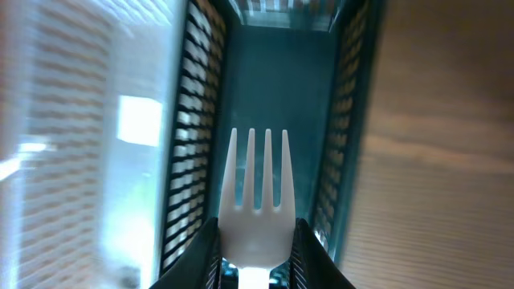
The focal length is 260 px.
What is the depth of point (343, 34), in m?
0.224
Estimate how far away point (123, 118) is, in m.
0.278
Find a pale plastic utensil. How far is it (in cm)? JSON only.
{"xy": [255, 229], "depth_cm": 8.8}
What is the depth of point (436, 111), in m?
0.228
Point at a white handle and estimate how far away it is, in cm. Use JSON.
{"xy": [254, 276], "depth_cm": 9.3}
